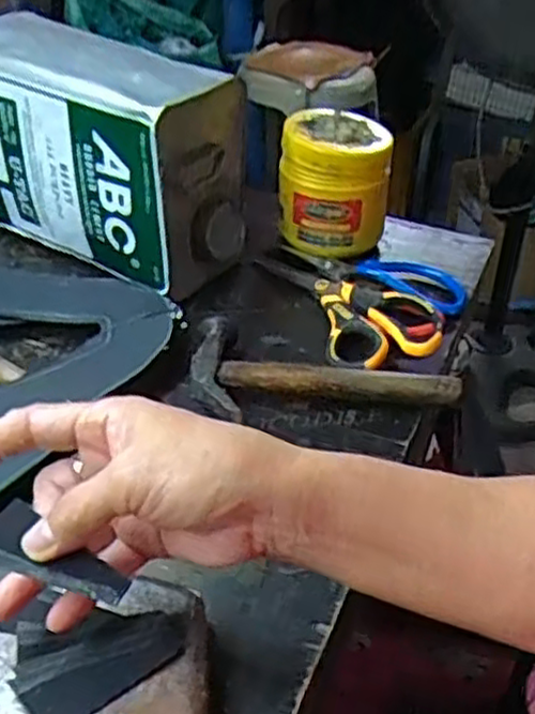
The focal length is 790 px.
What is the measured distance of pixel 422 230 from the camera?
0.73 metres

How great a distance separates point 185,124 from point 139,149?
0.123 feet

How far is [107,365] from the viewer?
0.55 m

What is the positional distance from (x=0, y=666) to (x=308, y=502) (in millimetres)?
171

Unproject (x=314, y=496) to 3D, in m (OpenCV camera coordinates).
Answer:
(0.019, 0.058, 0.320)

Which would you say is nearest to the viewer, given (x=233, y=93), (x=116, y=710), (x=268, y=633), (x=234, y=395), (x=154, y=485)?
(x=154, y=485)

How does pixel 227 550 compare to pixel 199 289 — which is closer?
pixel 227 550

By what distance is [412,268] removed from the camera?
66.6cm

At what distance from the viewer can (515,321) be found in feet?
5.91

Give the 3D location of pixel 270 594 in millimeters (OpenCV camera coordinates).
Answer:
(1, 130, 421)

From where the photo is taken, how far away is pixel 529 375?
1619 mm

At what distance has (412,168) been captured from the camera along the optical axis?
2.35m

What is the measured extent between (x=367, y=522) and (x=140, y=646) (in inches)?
5.05

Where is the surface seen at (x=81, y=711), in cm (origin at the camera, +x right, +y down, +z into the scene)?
(-8.3, 15.8, 34.4)

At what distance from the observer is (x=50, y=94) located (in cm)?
61.4

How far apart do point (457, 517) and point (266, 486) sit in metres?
0.08

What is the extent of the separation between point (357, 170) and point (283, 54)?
1251 millimetres

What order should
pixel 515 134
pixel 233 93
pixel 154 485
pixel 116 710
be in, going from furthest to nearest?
pixel 515 134 > pixel 233 93 > pixel 116 710 > pixel 154 485

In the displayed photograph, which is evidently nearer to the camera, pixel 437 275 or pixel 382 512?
pixel 382 512

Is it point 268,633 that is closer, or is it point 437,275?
point 268,633

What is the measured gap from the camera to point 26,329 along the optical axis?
24.00 inches

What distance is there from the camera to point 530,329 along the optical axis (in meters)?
1.78
